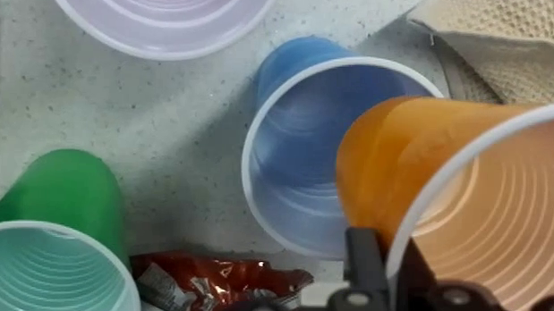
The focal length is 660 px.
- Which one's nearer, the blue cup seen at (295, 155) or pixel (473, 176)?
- pixel (473, 176)
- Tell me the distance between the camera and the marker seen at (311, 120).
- I don't see any marker in this image.
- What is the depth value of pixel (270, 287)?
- approximately 15.3 inches
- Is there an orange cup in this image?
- yep
